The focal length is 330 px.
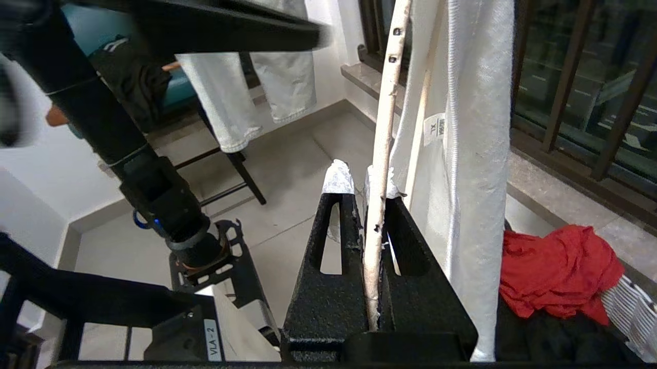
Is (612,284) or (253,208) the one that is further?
(253,208)

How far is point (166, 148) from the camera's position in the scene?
5.131 feet

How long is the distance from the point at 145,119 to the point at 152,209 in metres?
0.66

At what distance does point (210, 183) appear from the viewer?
1.62 meters

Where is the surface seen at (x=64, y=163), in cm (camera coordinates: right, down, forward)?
(-110.9, -8.6, 137.6)

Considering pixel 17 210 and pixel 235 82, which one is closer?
pixel 235 82

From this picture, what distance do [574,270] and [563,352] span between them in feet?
0.45

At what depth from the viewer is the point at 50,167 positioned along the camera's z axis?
1.36 metres

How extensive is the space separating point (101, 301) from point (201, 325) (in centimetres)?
7.5

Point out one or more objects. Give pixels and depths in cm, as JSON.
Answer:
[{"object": "red cloth", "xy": [559, 272], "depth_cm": 56.8}]

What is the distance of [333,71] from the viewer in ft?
5.57

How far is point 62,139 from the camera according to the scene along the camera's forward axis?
4.366 feet

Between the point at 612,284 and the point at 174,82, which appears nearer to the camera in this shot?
the point at 612,284

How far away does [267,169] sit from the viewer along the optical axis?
1616 mm

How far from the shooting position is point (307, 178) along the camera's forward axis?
4.929ft

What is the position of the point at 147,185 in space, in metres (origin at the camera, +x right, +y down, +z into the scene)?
(-0.254, 0.001, 0.459)

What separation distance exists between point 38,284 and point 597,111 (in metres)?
0.95

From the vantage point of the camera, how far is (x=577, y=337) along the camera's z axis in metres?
0.53
